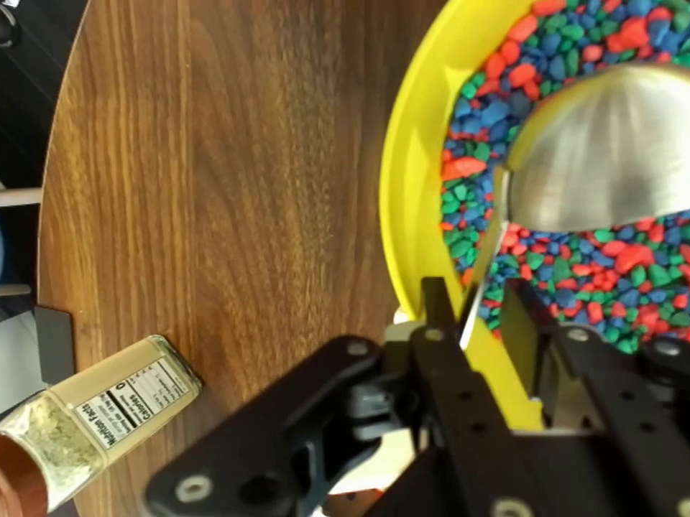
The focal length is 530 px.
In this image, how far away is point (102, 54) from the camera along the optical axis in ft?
0.88

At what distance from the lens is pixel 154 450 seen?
323 millimetres

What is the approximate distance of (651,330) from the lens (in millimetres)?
168

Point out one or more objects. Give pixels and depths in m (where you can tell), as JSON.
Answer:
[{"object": "round yellow plastic-looking bowl", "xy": [407, 165], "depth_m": 0.170}, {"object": "squarish clear brown-lidded spice jar", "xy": [87, 417]}, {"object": "shiny silver metal ladle", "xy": [634, 150], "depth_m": 0.122}, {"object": "round dark-wood table", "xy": [261, 179], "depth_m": 0.255}]

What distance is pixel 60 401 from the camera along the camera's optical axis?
234 mm

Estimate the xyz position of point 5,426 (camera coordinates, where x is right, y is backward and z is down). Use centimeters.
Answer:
(-13.5, -21.9, 6.7)

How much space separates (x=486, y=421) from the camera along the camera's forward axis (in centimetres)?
9.0

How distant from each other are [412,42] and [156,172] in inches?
5.67

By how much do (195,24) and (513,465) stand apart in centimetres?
24.0

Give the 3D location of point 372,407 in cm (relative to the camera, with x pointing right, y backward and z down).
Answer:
(0.6, -11.9, 3.4)

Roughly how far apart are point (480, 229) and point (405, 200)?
32 millimetres

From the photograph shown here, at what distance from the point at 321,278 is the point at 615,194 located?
0.15 metres

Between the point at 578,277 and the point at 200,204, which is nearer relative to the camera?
the point at 578,277

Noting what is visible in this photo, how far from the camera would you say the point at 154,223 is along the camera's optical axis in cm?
28.3

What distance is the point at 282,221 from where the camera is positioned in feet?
0.84

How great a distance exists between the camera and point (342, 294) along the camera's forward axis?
25.4 cm

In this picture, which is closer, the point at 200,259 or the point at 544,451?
the point at 544,451

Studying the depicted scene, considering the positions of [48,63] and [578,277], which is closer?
[578,277]
